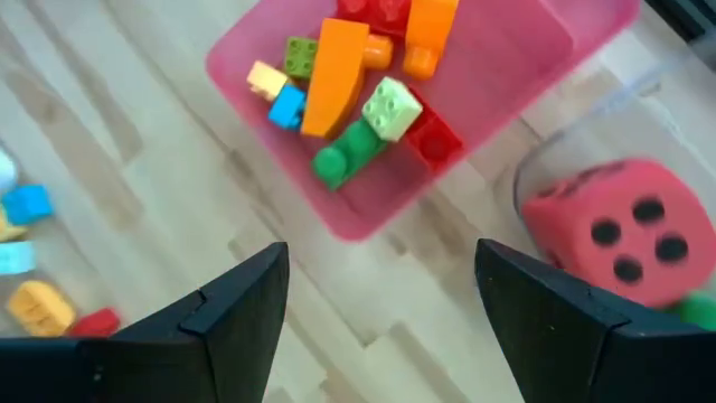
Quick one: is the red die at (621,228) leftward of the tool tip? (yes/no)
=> No.
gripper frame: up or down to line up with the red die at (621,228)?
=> down
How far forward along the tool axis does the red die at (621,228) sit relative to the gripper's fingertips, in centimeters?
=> 10.4
